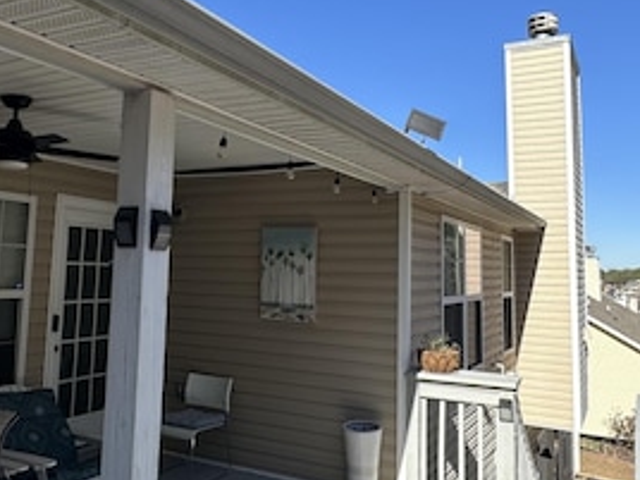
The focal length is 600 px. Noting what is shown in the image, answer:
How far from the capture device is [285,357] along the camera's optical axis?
5234 millimetres

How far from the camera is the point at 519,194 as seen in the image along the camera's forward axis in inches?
365

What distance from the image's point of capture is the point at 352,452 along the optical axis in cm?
465

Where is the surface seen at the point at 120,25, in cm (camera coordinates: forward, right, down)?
(154, -54, -59)

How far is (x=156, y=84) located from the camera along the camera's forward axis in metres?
2.07

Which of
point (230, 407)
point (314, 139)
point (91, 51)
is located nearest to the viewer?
point (91, 51)

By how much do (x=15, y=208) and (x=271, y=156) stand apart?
6.77 feet

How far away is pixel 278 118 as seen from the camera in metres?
2.58

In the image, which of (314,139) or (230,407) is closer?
(314,139)

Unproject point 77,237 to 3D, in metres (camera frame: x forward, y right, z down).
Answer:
(5.11, -2.14, -0.05)

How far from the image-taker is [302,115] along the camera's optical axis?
8.22 feet

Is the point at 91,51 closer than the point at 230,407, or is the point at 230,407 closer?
the point at 91,51

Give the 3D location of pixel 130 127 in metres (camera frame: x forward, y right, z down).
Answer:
(2.12, -0.70, -0.42)

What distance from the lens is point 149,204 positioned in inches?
82.3

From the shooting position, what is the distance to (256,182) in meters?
5.38

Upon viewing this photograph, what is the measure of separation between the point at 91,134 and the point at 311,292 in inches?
86.2

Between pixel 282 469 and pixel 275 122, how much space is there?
3568mm

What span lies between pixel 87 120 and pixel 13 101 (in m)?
0.53

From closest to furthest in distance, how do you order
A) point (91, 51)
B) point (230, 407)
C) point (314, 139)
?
point (91, 51) → point (314, 139) → point (230, 407)

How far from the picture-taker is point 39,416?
4.15m

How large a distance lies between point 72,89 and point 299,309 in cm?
286

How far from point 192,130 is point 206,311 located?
7.35ft

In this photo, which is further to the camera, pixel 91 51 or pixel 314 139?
pixel 314 139
